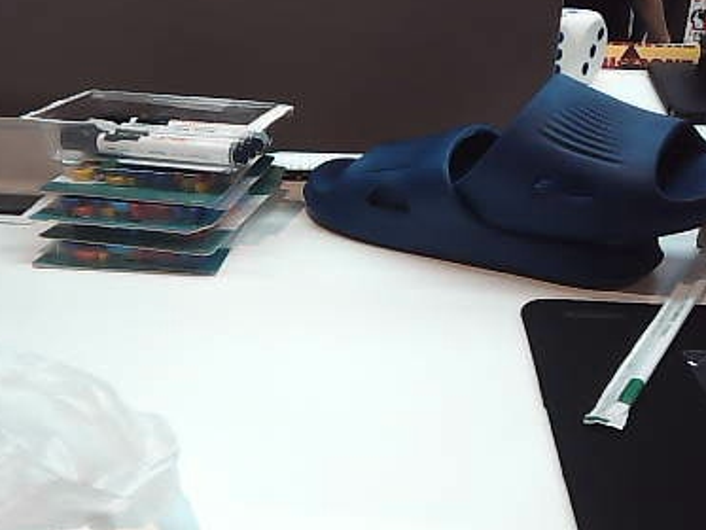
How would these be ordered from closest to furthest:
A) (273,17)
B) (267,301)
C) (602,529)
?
(602,529) < (267,301) < (273,17)

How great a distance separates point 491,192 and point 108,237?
0.26 meters

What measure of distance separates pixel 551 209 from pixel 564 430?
0.19 metres

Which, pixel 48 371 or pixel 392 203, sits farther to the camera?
pixel 392 203

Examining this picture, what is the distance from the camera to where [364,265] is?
1.962ft

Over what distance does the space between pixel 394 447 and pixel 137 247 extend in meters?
0.27

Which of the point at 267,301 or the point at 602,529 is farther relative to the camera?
the point at 267,301

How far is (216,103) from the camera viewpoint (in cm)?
66.6

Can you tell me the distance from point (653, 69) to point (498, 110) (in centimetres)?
49.5

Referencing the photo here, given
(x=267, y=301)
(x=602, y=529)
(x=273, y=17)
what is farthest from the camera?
(x=273, y=17)

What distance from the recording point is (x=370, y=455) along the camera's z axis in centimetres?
39.2

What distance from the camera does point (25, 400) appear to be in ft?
1.19

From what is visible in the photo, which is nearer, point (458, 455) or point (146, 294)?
point (458, 455)

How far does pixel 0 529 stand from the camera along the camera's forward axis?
26.3cm

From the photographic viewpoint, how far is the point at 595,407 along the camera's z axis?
1.390ft

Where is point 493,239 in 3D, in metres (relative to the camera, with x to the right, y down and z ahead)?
(0.094, -0.017, 0.581)

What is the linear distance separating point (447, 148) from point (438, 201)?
0.04m

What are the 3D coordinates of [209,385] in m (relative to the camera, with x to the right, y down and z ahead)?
(-0.076, 0.063, 0.448)

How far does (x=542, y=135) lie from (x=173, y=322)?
0.26 metres

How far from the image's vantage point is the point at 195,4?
2.392 ft

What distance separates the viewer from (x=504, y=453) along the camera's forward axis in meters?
0.40

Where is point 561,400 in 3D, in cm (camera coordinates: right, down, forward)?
(10.5, 6.8, 43.4)

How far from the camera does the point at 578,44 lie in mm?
1104
